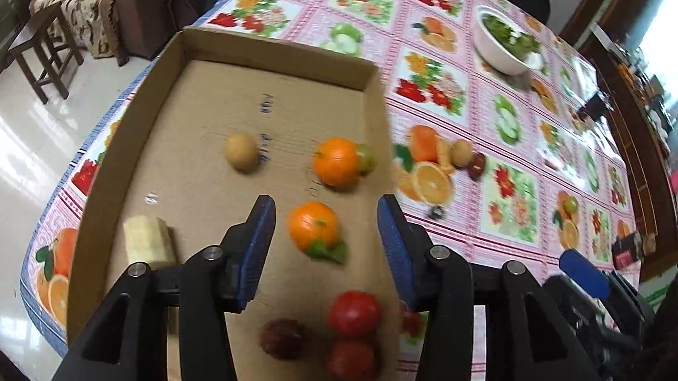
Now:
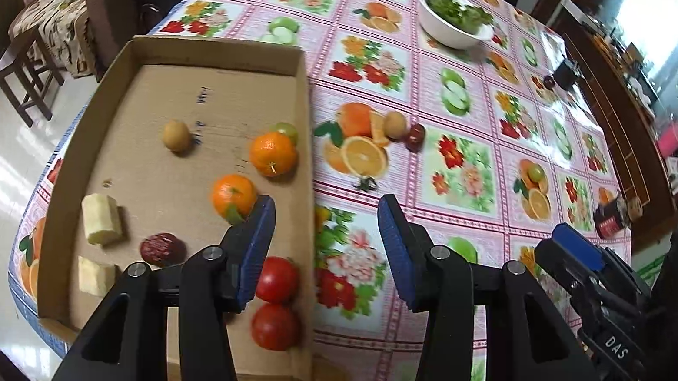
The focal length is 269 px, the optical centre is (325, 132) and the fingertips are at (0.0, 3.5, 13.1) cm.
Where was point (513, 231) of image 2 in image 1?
[549, 260]
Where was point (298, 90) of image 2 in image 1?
[368, 108]
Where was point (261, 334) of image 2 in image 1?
[337, 368]
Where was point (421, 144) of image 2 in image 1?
[481, 173]
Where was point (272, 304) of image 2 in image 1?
[352, 339]
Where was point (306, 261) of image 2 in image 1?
[388, 295]
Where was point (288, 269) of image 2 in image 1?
[372, 304]
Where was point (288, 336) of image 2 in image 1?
[367, 370]
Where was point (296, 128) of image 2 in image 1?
[371, 150]
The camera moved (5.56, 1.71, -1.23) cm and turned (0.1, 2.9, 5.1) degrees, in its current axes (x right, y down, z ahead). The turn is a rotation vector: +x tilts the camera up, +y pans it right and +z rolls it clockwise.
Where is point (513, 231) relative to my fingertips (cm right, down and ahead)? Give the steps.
In image 1: (549, 260)
Lens distortion: too large to triangulate
Estimated depth ≈ 22.5 cm
Right of the camera ≈ 20.4 cm
Down from the camera ≈ 10.8 cm
Offset = (right, down, depth) - fingertips = (20.4, 10.8, 22.5) - (0.0, 3.5, 13.1) = (20.4, 7.3, 9.4) cm
Between the fingers? no
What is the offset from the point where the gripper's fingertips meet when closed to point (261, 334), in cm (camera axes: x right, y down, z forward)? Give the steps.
In image 1: (337, 368)
Lens distortion: too large to triangulate
Estimated depth ≈ 12.5 cm
Right of the camera ≈ -3.9 cm
Down from the camera ≈ 12.2 cm
Offset = (right, down, depth) - fingertips = (-3.9, 12.2, 12.5) - (0.0, 3.5, 13.1) = (-3.9, 8.7, -0.6) cm
Between the fingers? no
